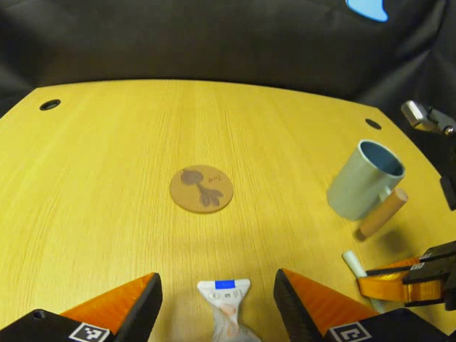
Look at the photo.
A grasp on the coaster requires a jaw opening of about 80mm.
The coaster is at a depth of 291mm.
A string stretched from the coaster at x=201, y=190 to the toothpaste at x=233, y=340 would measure 198mm.
